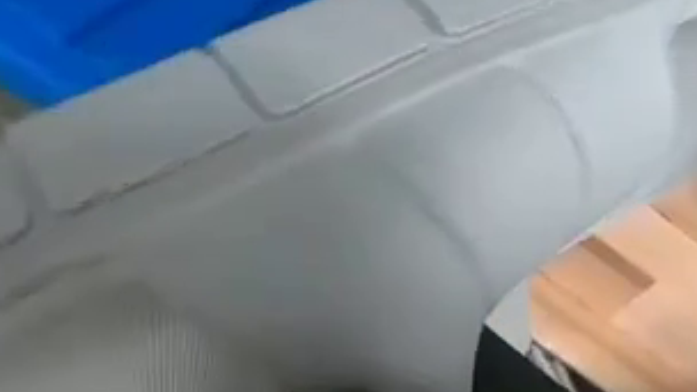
point 257,328 z-depth:
0.08 metres
point 668,205 → the grey slide located at 354,193 length:
0.36 metres
point 668,205 minus point 141,269 depth:
0.32 metres
the grey slide located at 354,193 depth estimate:
0.08 metres
camera depth of point 232,202:
0.08 metres
